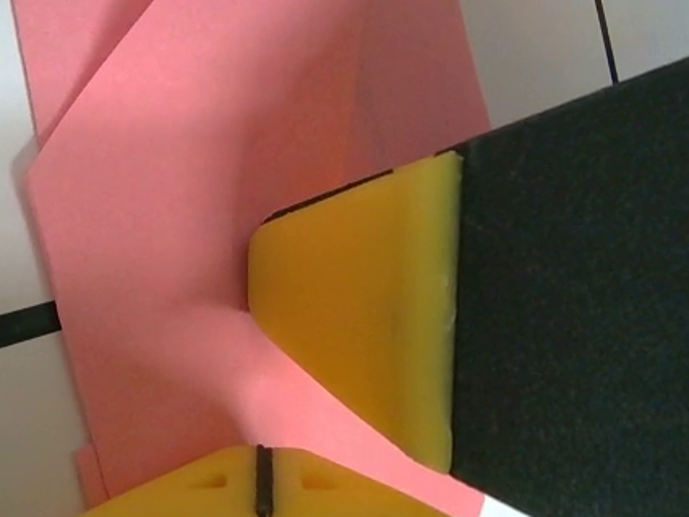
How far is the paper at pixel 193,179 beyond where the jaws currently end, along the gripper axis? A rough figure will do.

0.02 meters

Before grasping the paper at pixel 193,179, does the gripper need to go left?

yes

